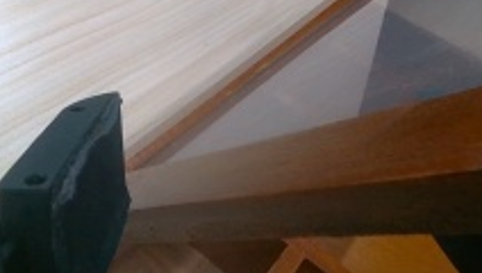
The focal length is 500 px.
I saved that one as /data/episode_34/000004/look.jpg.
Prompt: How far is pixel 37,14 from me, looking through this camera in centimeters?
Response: 33

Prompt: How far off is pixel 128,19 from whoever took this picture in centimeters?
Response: 34

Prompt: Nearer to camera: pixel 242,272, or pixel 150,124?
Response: pixel 242,272

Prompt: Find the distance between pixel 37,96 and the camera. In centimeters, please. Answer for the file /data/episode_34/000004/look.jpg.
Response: 28

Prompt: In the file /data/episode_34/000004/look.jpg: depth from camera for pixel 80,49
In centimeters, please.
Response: 31

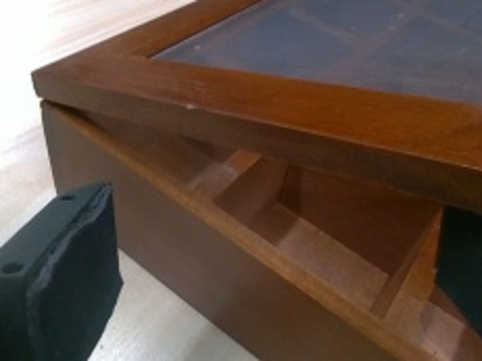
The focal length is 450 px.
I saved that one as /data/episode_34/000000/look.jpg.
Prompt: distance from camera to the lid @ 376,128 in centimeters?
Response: 9

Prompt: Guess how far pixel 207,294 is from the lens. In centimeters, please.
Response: 15

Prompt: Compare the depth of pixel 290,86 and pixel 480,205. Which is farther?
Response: pixel 290,86

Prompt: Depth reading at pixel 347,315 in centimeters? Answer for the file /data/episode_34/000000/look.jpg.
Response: 12

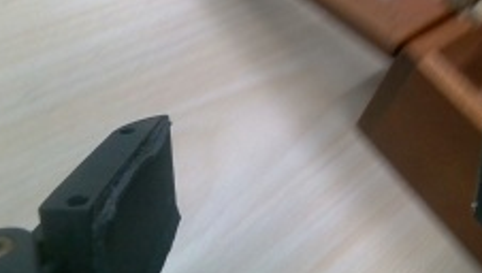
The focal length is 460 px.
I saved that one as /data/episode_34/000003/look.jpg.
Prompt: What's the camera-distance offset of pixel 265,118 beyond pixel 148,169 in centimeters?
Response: 10

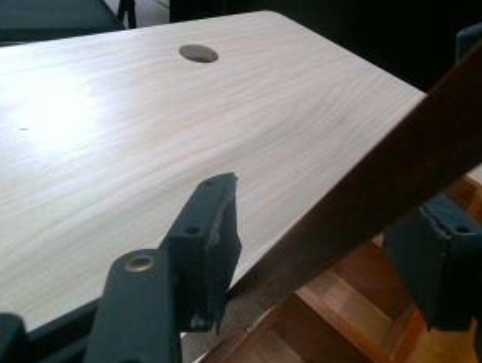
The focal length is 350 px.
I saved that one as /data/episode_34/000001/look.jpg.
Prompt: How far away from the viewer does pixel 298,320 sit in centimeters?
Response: 19

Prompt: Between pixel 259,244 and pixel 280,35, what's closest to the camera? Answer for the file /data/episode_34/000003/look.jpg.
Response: pixel 259,244

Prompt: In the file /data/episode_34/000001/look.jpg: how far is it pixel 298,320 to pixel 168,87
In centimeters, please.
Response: 28

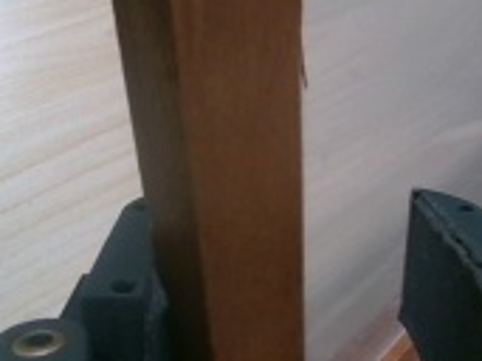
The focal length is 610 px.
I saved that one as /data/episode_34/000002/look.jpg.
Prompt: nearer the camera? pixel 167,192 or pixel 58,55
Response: pixel 167,192

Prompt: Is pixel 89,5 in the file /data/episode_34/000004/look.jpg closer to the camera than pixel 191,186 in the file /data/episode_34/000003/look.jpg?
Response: no

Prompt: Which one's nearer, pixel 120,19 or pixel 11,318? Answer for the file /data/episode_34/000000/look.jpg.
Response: pixel 11,318

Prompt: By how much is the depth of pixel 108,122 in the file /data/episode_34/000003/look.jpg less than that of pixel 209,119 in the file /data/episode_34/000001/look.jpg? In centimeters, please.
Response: 18

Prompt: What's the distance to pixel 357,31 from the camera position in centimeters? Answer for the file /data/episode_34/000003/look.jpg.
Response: 15

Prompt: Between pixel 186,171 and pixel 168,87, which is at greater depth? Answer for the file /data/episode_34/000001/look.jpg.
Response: pixel 168,87

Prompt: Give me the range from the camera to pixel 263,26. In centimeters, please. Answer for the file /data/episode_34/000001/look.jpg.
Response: 56

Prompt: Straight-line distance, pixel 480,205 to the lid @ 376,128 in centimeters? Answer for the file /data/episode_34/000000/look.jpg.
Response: 2

